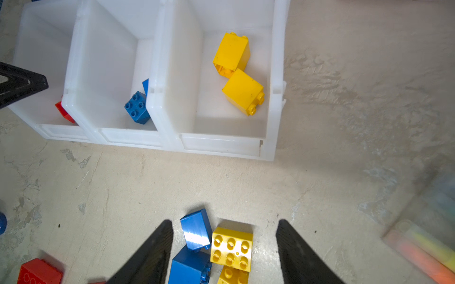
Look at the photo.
(1) Within the frame, could more equal-width items be lined up side by side to the left of the blue brick at (135, 107) than to its right?
a. no
b. yes
Solution: a.
(2) To move the blue brick at (135, 107) onto the spot of the yellow lego at (231, 243) by the shortest path, which way does it go in the image, right or left?
a. right
b. left
Solution: a.
